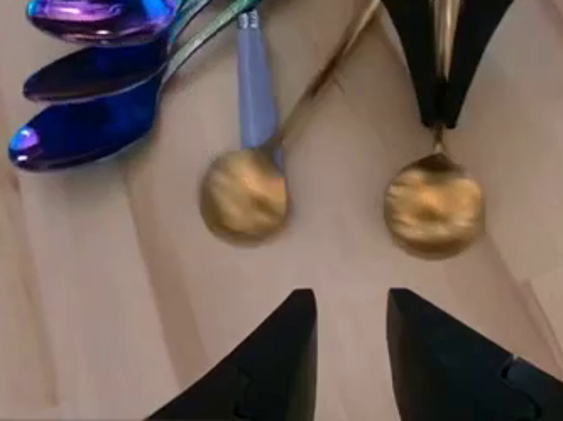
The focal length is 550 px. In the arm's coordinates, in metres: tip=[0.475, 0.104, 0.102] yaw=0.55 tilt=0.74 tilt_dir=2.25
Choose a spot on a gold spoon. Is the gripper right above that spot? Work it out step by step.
Gold spoon: pixel (245, 205)
Going straight down, the gripper lands at: (368, 365)
Offset right in the image: about -0.048 m
Offset up in the image: about 0.063 m
Image right, in the arm's axes = (cos(yaw), sin(yaw)) = (cos(0.55), sin(0.55)) = (0.853, 0.523)
Image up, in the arm's axes = (-sin(yaw), cos(yaw)) = (-0.523, 0.853)
Move = offset right * image right + offset up * image up = -0.048 * (0.853, 0.523) + 0.063 * (-0.523, 0.853) = (-0.074, 0.029) m
New position = tip + move = (0.475, 0.104) + (-0.074, 0.029) = (0.401, 0.133) m
Distance to move = sqrt((-0.074)^2 + 0.029^2) = 0.079 m
Lined up (within 0.02 m)? 0.079 >= 0.02, so no
